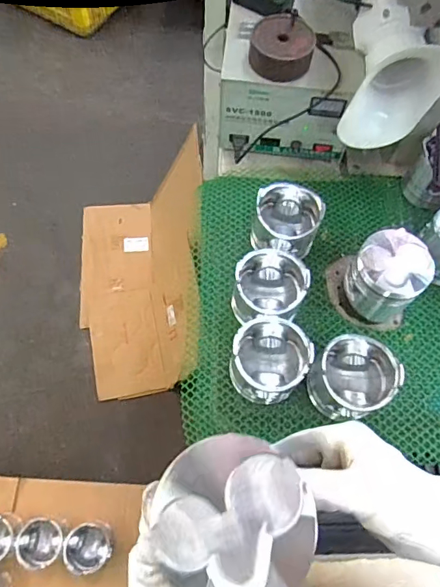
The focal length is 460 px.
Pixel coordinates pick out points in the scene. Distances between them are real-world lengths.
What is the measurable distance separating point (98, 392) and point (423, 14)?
1.238 meters

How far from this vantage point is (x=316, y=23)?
2.338ft

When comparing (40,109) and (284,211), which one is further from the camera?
(40,109)

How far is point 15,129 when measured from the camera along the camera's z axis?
1904mm

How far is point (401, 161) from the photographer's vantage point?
2.481 feet

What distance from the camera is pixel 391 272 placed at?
0.552 metres

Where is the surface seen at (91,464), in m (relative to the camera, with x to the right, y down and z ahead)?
(-0.368, 0.491, 1.309)

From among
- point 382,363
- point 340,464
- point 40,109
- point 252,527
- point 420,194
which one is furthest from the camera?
point 40,109

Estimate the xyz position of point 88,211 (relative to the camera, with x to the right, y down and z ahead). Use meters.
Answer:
(-0.475, -0.297, 1.647)

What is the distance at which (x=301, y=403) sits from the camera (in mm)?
594

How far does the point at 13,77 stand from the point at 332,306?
1.944 meters

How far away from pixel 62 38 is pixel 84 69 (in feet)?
0.583

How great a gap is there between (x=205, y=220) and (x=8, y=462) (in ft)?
3.261

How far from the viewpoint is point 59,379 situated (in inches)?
54.47

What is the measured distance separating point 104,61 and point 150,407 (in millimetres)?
1506

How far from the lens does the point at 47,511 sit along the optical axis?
1.028 meters

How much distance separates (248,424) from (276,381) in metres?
0.083

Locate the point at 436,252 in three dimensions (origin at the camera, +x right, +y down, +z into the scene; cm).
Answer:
(30.2, -5.7, 63.7)

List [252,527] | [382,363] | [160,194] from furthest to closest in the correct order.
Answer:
[160,194]
[382,363]
[252,527]

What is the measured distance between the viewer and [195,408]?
23.42 inches

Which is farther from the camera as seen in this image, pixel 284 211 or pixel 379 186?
pixel 379 186

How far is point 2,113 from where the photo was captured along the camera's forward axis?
1.934 meters
